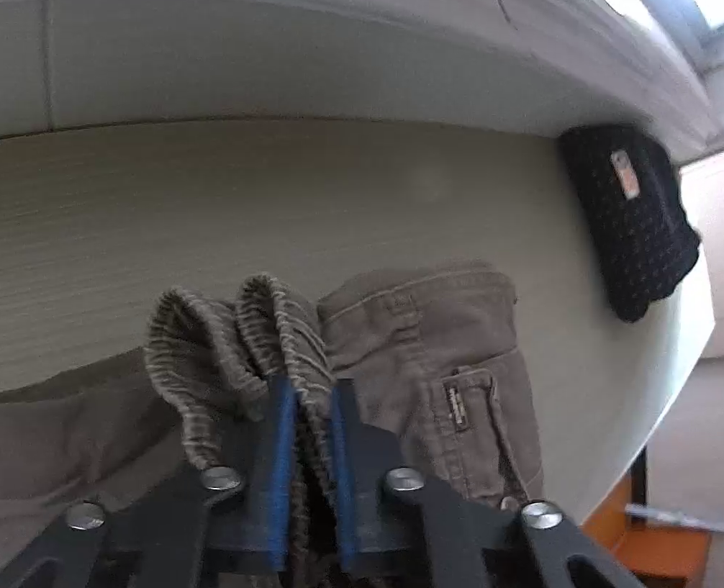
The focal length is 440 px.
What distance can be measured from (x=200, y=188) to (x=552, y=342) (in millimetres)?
362

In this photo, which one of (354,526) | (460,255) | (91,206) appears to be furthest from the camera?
(460,255)

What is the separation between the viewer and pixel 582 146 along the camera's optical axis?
0.486 meters

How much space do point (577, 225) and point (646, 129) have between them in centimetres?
19.2

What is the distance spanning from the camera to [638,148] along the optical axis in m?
0.471

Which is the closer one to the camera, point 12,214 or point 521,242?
point 12,214

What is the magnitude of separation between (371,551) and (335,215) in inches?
10.24

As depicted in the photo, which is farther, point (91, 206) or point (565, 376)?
point (565, 376)

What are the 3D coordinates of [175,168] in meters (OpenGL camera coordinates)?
(-0.115, 0.078, -0.249)

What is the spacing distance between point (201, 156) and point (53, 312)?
135mm

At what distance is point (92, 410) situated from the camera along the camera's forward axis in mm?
179

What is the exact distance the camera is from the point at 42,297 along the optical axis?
195mm

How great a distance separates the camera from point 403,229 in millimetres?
336

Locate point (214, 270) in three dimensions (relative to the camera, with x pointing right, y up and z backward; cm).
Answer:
(-8.9, 1.3, -25.4)

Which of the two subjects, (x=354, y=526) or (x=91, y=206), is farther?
(x=91, y=206)

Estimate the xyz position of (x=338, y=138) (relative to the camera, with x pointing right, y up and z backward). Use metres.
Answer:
(-0.016, 0.117, -0.318)

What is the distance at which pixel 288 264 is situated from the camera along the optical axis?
281 mm

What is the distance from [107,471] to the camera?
176 millimetres

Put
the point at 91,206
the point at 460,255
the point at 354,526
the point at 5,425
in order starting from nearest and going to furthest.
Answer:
1. the point at 354,526
2. the point at 5,425
3. the point at 91,206
4. the point at 460,255

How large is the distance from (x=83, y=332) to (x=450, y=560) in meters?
0.221

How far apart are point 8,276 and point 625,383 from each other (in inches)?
26.44

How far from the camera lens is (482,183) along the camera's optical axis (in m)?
0.405

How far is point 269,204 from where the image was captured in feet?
0.922
